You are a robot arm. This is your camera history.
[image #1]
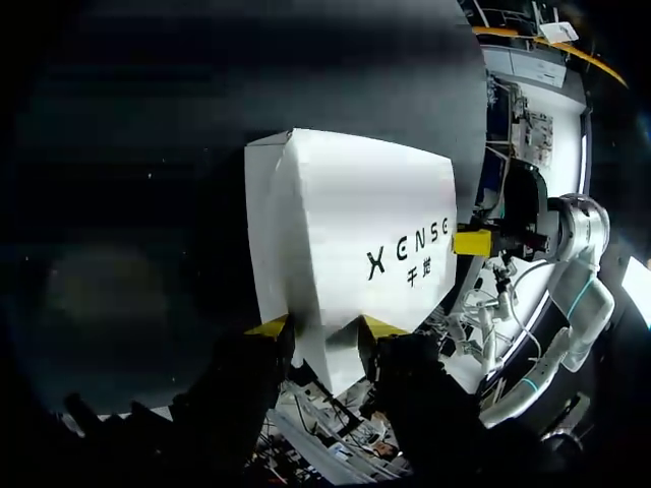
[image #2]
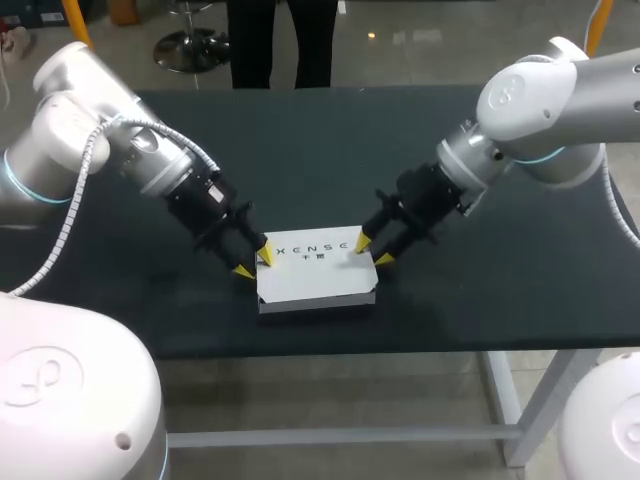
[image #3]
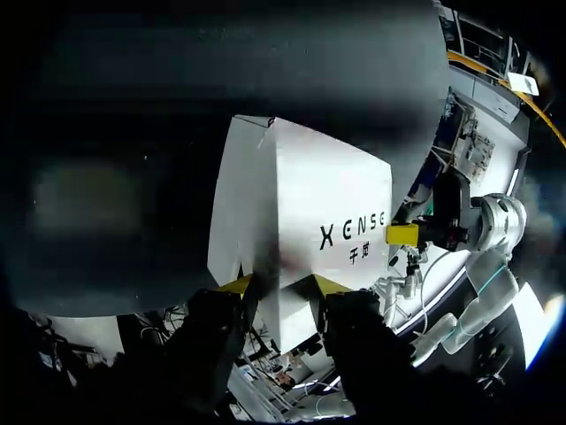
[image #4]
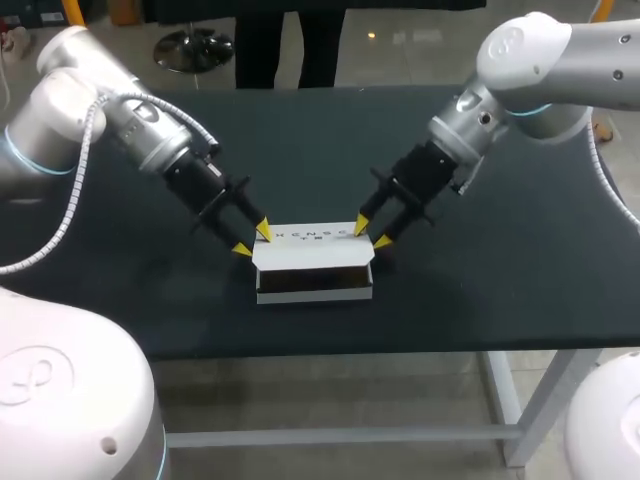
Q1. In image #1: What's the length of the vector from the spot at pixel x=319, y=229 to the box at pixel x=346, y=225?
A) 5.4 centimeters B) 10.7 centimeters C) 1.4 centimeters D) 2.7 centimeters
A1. C)

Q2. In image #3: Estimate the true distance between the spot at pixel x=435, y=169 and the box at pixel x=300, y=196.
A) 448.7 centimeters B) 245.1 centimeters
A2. A)

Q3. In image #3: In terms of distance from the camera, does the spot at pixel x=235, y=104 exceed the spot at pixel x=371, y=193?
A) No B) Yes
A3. A)

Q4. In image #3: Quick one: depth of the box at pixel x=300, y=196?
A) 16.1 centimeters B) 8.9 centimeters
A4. B)

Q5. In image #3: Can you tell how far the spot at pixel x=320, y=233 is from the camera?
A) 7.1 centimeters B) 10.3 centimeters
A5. B)

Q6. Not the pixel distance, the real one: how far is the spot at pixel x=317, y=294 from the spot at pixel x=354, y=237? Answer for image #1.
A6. 3.0 centimeters.

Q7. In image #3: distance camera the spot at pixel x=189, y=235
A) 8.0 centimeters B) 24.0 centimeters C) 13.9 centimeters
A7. C)

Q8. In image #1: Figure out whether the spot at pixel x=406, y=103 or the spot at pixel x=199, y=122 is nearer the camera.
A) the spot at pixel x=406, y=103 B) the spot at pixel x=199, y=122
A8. B)

